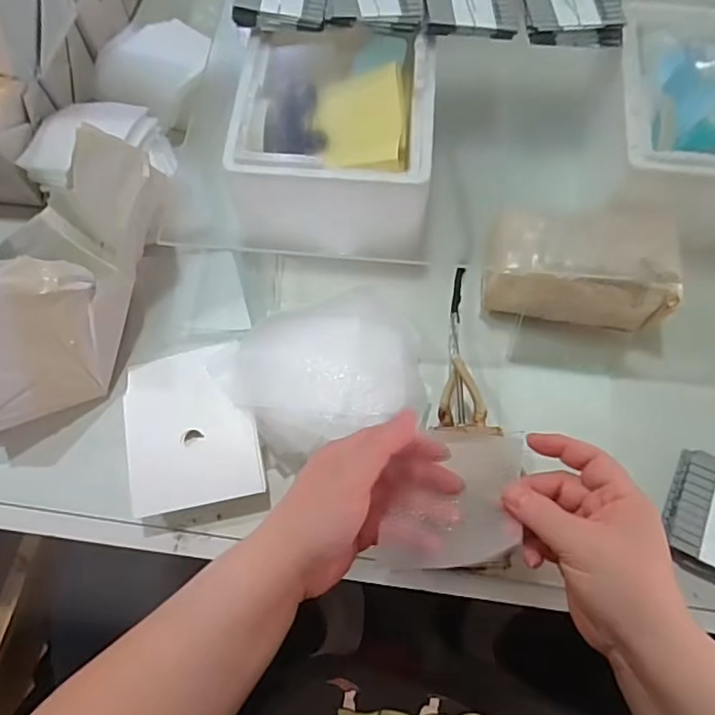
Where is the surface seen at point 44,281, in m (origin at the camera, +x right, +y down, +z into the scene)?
(-0.241, -0.059, 0.442)

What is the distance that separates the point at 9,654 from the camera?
1.954ft

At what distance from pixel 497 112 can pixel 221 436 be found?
17.97 inches

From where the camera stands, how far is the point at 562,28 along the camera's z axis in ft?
1.63

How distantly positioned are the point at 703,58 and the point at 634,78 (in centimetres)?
8.7

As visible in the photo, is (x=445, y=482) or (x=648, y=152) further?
(x=648, y=152)

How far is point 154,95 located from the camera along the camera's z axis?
57.4cm

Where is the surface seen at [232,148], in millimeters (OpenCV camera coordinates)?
(-100, -168, 460)

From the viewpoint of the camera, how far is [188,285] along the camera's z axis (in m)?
0.52

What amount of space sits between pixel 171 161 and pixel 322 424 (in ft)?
0.98

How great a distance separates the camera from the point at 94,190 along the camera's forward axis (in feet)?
1.59

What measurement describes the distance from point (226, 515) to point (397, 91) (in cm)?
38.4

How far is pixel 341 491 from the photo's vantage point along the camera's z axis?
323 mm

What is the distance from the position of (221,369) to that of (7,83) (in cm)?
32.3

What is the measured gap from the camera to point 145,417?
1.446 ft

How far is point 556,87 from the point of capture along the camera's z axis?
0.58 m

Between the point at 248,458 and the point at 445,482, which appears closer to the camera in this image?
the point at 445,482

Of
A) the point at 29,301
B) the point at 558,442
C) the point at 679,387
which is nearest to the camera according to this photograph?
the point at 558,442

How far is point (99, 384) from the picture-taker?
0.48 metres

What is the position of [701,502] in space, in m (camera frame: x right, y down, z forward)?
(0.260, 0.110, 0.432)

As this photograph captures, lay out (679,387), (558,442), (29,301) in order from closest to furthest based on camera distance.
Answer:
1. (558,442)
2. (29,301)
3. (679,387)

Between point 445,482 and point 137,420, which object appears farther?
point 137,420

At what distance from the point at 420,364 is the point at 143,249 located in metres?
0.27
